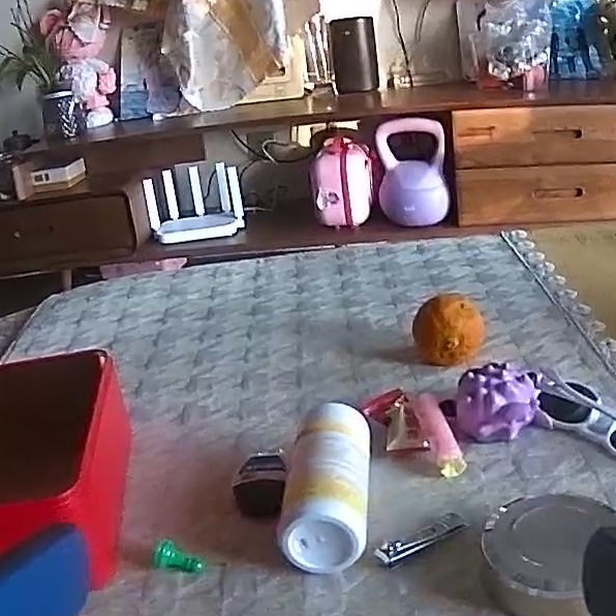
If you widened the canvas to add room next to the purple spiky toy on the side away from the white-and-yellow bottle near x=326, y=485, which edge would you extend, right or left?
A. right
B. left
A
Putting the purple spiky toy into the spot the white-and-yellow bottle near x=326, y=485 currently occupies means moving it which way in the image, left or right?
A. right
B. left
B
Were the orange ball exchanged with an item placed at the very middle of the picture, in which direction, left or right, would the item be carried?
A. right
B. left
A
